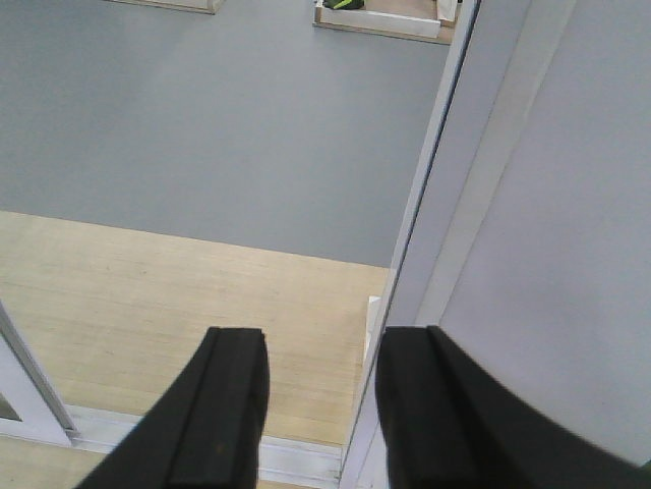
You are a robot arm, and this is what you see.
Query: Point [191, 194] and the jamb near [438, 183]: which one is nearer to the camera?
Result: the jamb near [438, 183]
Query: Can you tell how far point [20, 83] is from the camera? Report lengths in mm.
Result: 1981 mm
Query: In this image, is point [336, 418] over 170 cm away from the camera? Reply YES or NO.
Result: NO
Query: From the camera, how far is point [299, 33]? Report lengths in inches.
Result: 97.7 in
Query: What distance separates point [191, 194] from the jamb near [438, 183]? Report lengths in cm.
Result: 127.2 cm
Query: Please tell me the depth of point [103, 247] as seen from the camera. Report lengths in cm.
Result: 139.3 cm
